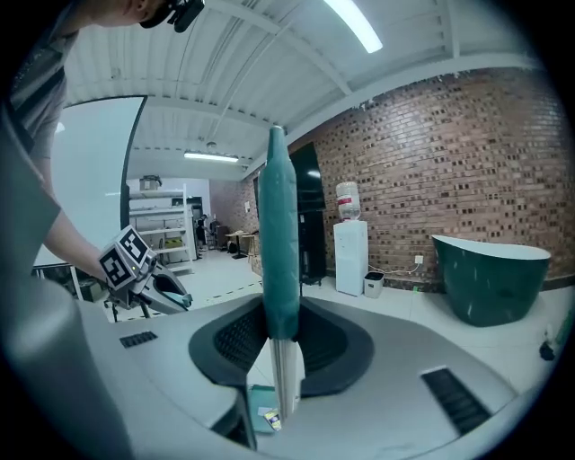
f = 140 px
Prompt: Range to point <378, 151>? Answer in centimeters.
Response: 127.5

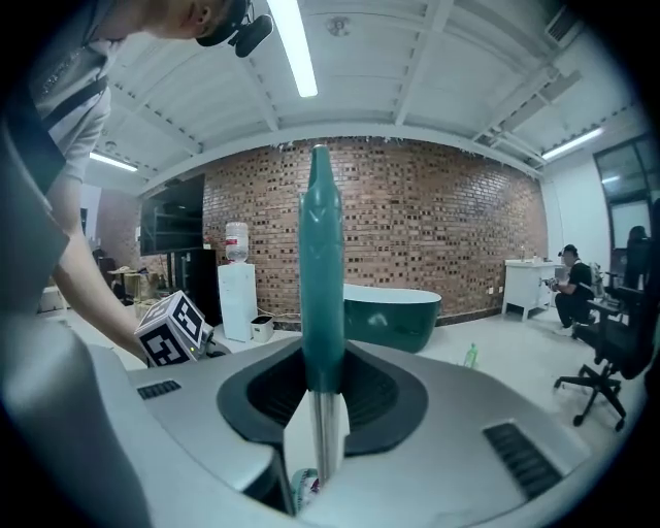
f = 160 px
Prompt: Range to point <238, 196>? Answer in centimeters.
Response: 178.4

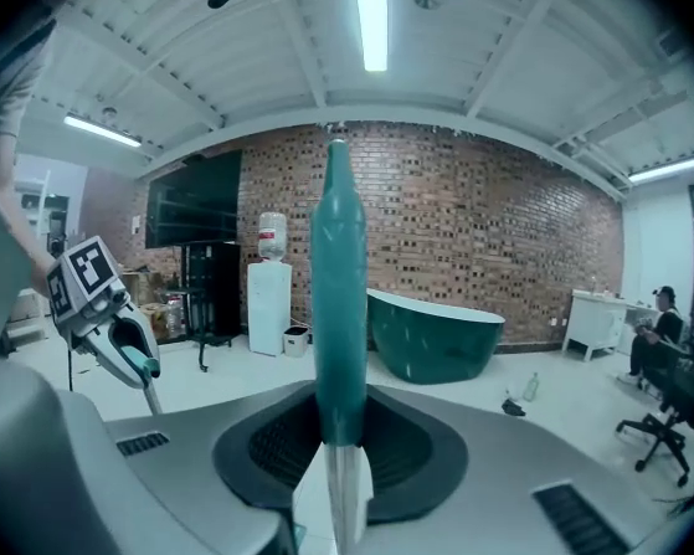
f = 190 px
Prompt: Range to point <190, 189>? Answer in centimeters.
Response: 116.7

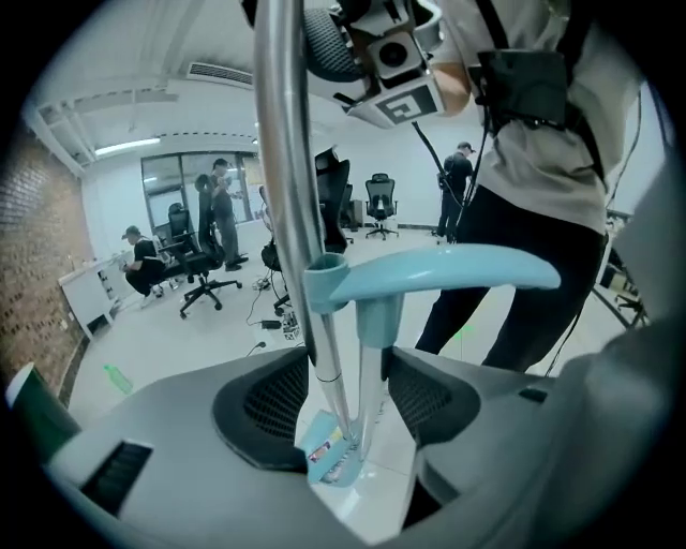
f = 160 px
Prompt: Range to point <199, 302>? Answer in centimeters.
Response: 129.0

